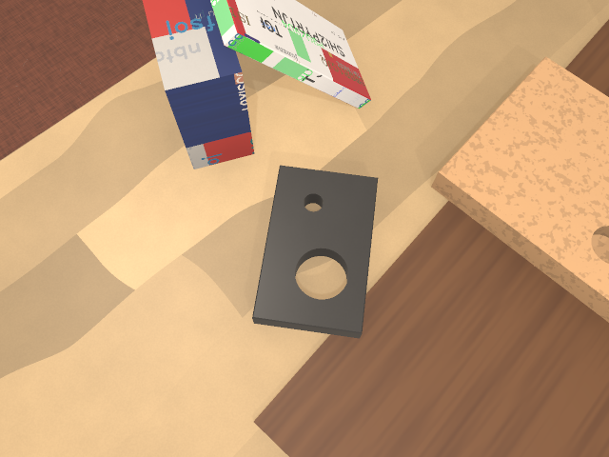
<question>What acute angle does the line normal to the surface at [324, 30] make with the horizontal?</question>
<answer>42°.</answer>
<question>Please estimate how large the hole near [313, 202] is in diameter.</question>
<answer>9mm.</answer>
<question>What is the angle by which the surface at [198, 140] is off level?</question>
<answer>90°.</answer>
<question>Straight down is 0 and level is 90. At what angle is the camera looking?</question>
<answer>22°.</answer>
